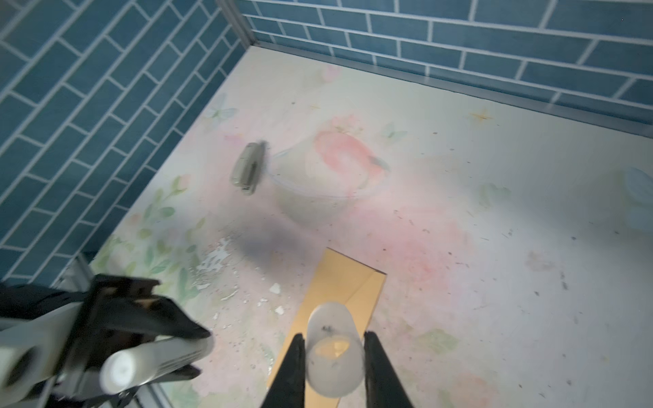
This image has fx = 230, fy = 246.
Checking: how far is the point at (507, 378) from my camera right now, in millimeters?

280 mm.

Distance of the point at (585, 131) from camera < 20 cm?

No.

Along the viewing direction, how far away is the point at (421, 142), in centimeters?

41.6 cm.

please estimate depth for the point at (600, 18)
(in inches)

10.9 in.

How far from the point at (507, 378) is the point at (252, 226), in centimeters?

44.8 cm.

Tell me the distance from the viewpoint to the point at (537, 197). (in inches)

13.1 in.

